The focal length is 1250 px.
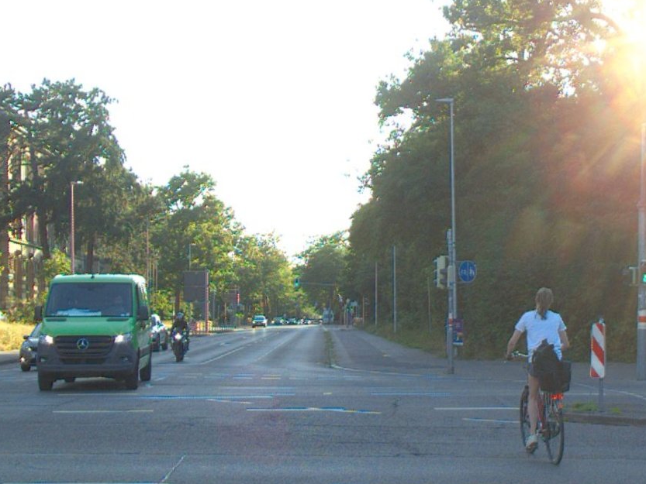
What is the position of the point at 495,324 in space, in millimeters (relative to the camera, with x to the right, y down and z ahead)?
(5783, 2646, 41608)

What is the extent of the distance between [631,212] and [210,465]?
25726 mm

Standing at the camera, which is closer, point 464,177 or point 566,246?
point 566,246

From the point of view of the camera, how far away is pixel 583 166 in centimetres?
3780

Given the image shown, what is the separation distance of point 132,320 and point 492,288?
62.9ft

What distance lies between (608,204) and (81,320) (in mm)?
17923

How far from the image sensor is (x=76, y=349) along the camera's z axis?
988 inches

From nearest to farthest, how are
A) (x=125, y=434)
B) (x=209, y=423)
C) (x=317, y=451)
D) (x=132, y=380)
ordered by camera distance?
(x=317, y=451) → (x=125, y=434) → (x=209, y=423) → (x=132, y=380)

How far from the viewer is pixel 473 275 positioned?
3563 centimetres

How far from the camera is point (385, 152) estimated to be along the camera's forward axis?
170ft

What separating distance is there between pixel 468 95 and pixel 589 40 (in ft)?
15.5

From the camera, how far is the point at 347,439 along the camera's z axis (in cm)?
1539

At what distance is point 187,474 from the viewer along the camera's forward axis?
1206 centimetres

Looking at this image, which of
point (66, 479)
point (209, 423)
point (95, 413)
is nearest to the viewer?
point (66, 479)

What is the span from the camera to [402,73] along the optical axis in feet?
176

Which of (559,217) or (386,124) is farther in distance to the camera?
(386,124)

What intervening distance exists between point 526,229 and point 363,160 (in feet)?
29.1

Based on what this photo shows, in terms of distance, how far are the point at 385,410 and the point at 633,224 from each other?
1849cm

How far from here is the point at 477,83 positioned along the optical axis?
4548 cm

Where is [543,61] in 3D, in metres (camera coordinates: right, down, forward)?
(7.16, -5.61, 40.69)

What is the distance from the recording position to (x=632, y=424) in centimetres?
1701

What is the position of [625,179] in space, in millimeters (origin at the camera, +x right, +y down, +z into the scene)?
(8964, -1781, 36758)

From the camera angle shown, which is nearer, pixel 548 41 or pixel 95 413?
pixel 95 413
